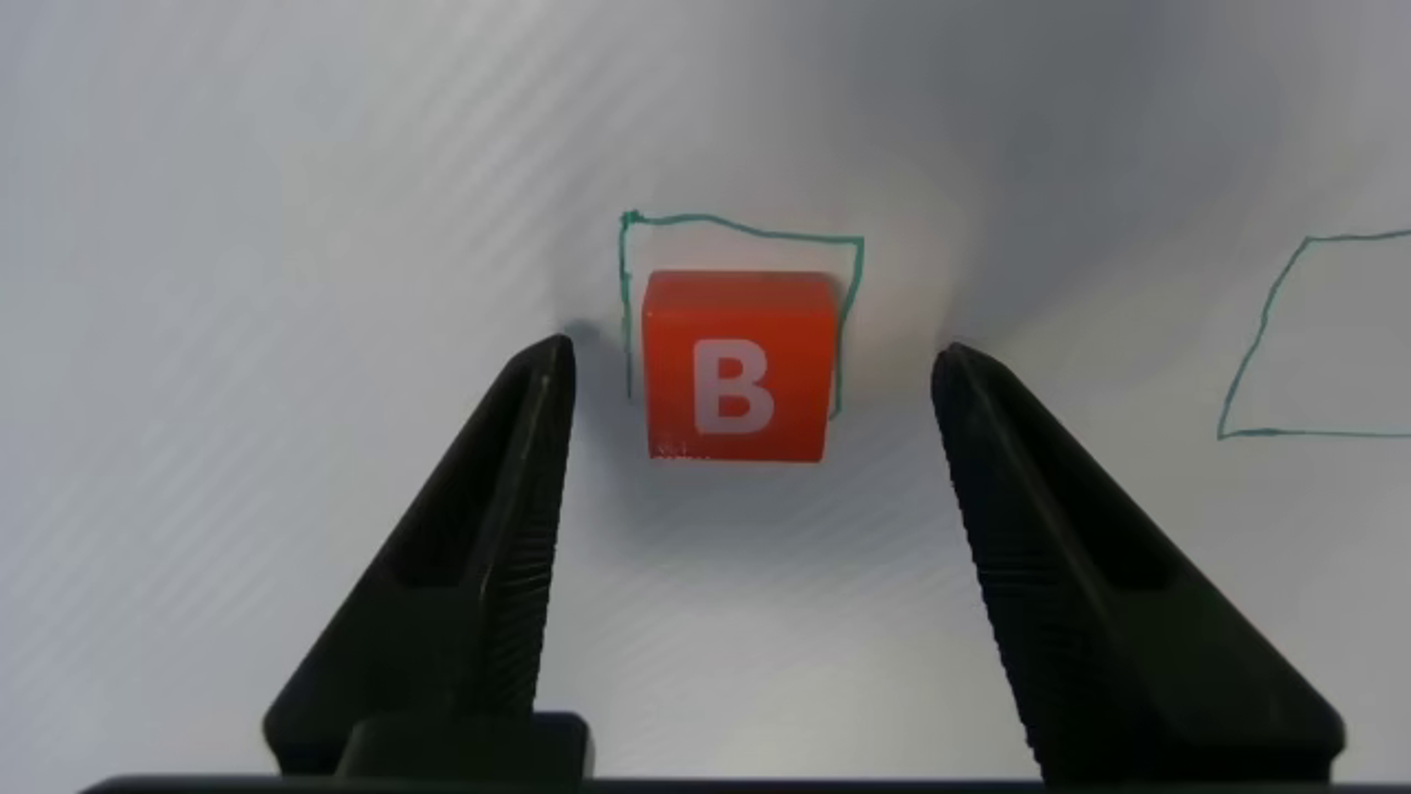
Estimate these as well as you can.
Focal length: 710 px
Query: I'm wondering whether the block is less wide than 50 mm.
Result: Yep
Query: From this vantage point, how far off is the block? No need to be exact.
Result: 110 mm
